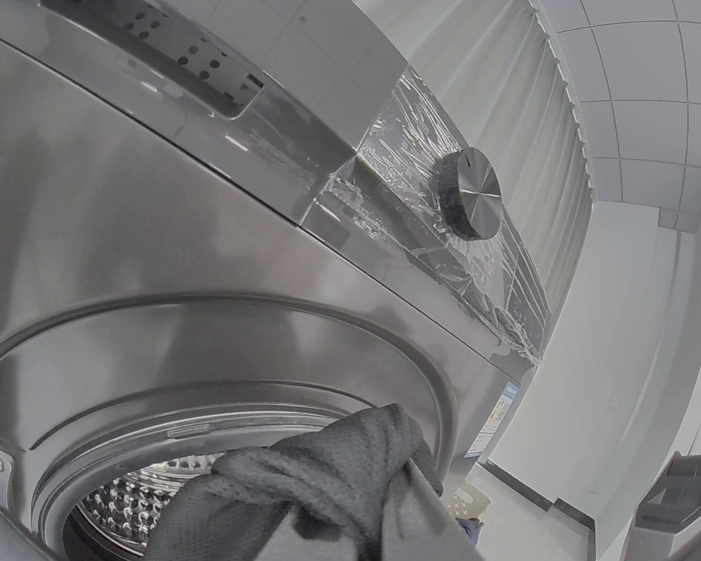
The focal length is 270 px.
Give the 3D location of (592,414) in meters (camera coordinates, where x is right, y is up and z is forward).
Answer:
(1.875, -1.023, 1.469)

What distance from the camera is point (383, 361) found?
17.3 cm

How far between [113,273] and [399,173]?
0.434 ft

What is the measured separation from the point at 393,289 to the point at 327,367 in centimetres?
6.0

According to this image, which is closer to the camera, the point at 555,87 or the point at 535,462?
the point at 555,87

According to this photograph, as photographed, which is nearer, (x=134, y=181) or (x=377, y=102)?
(x=134, y=181)

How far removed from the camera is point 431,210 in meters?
0.145

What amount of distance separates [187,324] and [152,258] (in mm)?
33

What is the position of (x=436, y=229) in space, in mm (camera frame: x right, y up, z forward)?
(49, 29, 149)

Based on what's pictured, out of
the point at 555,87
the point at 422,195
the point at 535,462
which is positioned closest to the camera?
the point at 422,195

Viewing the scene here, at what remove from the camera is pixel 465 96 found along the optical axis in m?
0.863

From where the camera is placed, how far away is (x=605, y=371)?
1.532 meters

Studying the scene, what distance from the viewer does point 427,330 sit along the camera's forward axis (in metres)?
0.175

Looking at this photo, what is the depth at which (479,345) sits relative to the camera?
21.7cm

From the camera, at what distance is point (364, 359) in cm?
16.5

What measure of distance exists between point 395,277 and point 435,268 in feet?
0.102

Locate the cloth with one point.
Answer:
(310, 478)

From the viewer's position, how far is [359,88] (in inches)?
4.38
